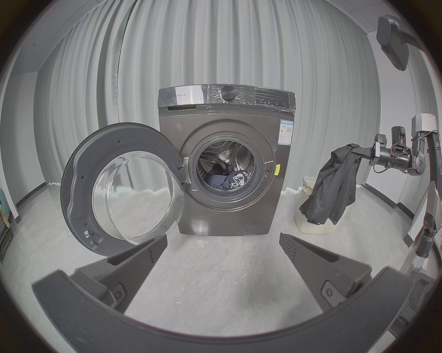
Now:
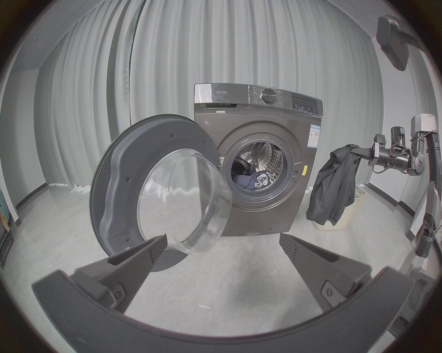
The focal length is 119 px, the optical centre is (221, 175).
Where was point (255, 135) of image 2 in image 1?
[218, 134]
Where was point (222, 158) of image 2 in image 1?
[186, 158]
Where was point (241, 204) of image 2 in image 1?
[210, 203]
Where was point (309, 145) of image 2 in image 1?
[280, 143]
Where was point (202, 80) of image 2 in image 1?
[183, 82]
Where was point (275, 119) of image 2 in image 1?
[237, 117]
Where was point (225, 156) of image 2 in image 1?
[189, 156]
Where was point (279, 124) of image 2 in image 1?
[243, 122]
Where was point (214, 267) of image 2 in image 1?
[185, 264]
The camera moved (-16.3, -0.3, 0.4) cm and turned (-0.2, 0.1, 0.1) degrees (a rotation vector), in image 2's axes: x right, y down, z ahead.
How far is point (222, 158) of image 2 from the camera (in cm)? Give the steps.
In image 1: (186, 158)
Lens distortion: small
Without the rotation = (186, 158) rotated by (0.2, -0.1, -0.1) degrees = (186, 158)
Shift in x = 186 - 222 = -36 px
Pixels from centre = 186 - 221 = -35 px
Depth = (focal length · move right - pixels from centre · move ahead) / shift = (119 · (-16.3) - (-35) · 0.4) / (-36) = (-1939.7 - (-14)) / (-36) = -1925.7 / (-36) = 53.5 cm
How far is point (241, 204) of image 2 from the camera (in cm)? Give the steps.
In image 1: (210, 203)
Lens distortion: small
Without the rotation = (210, 203) rotated by (0.2, -0.1, -0.1) degrees = (210, 203)
Shift in x = 210 - 241 = -31 px
Pixels from centre = 210 - 221 = -11 px
Depth = (focal length · move right - pixels from centre · move ahead) / shift = (119 · (-16.3) - (-11) · 0.4) / (-31) = (-1939.7 - (-4.4)) / (-31) = -1935.3 / (-31) = 62.4 cm
